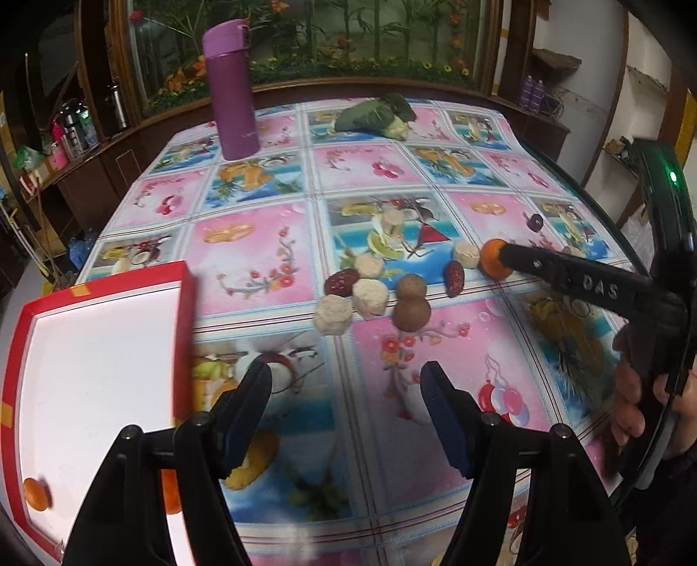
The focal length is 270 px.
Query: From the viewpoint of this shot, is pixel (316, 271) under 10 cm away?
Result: No.
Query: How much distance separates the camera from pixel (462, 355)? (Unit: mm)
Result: Around 172 mm.
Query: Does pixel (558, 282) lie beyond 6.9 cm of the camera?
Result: Yes.
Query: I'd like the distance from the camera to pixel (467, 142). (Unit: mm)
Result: Around 414 mm.
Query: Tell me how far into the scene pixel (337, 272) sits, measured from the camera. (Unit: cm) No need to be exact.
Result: Around 20 cm.
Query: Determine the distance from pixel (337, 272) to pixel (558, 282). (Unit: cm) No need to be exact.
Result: Around 15 cm.
